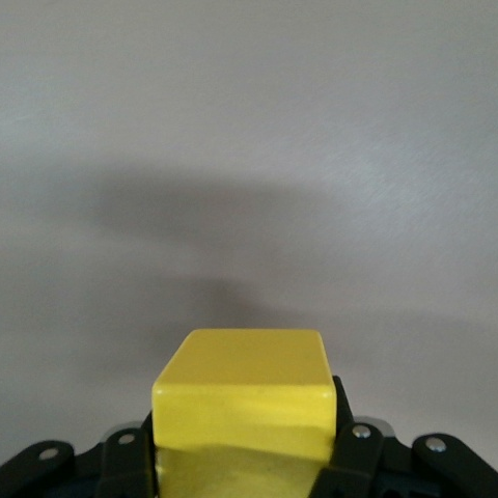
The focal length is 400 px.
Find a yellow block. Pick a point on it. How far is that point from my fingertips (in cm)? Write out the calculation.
Where the fingertips would meet: at (254, 396), depth ≈ 16.4 cm
Yellow block: at (244, 399), depth ≈ 10.4 cm
Ahead = object depth - fingertip depth = 10.4 - 16.4 = -6.0 cm
Right of the fingertips ≈ 0.1 cm
Down from the fingertips ≈ -2.1 cm
Distance = √(ahead² + right² + down²) = √((-6.0)² + 0.1² + (-2.1)²) = 6.4 cm
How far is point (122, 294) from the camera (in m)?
0.246
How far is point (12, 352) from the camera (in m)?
0.254
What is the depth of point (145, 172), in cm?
23.5
